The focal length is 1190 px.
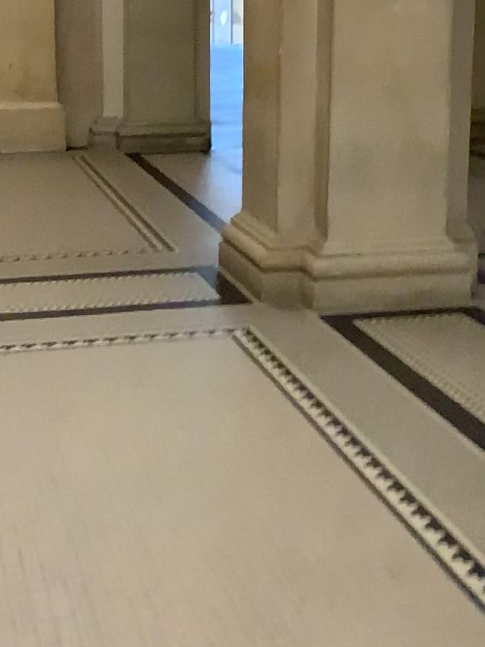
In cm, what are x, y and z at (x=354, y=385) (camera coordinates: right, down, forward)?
(38, 21, 417)

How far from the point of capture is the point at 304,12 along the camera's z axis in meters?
4.65

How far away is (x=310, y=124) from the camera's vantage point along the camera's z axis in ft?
15.9

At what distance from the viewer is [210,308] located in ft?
16.4

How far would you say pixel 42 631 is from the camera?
264 cm

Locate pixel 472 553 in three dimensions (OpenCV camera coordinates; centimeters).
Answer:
(55, 55, 302)

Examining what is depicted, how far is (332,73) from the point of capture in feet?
16.0

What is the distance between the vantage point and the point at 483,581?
9.49 ft

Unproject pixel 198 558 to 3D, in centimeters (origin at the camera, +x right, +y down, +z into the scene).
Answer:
(-11, 56, 297)

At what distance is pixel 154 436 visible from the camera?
12.1 ft

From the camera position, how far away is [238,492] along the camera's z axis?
10.9 feet

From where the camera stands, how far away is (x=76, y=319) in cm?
485
